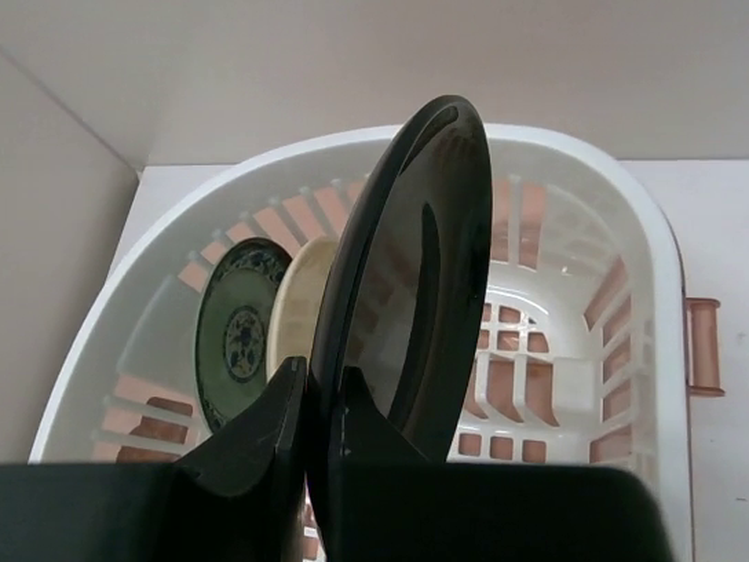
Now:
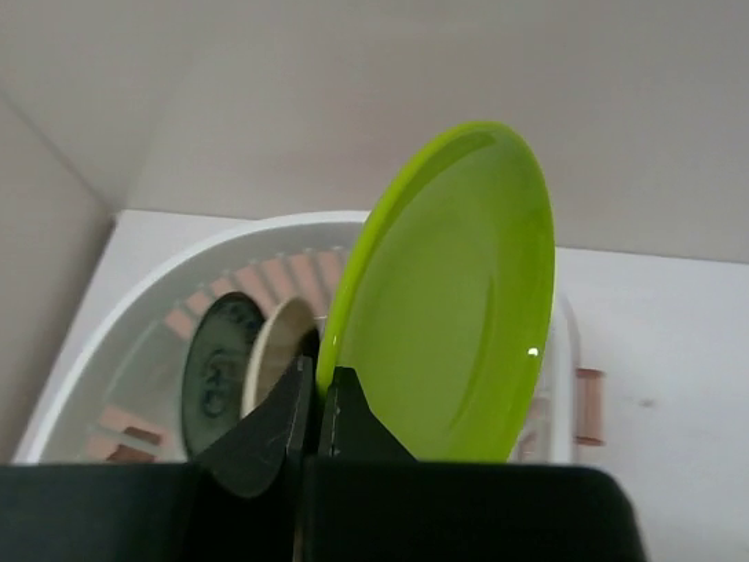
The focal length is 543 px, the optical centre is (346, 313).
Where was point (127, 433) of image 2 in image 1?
[150, 404]
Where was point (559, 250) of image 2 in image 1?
[643, 162]
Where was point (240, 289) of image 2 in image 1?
[260, 234]
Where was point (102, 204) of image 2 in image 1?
[126, 164]
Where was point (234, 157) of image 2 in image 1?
[250, 87]
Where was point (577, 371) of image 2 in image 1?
[688, 302]
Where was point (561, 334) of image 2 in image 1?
[662, 257]
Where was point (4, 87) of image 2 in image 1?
out of view
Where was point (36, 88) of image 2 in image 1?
[27, 30]
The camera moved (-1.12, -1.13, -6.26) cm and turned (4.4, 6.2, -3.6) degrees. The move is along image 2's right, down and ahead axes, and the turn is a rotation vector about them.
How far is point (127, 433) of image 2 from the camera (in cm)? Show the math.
Same point in image 1: (150, 404)
Lens distortion: small
With the camera's turn undone = (150, 404) rotated by (-4.4, -6.2, 3.6) degrees = (70, 438)
Disparity in x = 70 - 127 = -57 px
Pixels from centre = 70 - 346 = -276 px
Depth = (focal length · move right - pixels from centre · move ahead) / disparity = (543 · (-1.12) - (-276) · (-6.26)) / (-57) = (-608.16 - 1727.76) / (-57) = -2335.92 / (-57) = 41.0 cm
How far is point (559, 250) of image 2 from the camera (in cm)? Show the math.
Same point in image 1: (643, 162)
Lens distortion: small
With the camera's turn undone = (643, 162) rotated by (-4.4, -6.2, 3.6) degrees = (573, 228)
Disparity in y = 228 - 250 = -22 px
Pixels from centre = 228 - 313 = -85 px
Depth = (focal length · move down - pixels from centre · move ahead) / disparity = (543 · (-1.13) - (-85) · (-6.26)) / (-22) = (-613.59 - 532.1) / (-22) = -1145.69 / (-22) = 52.1 cm
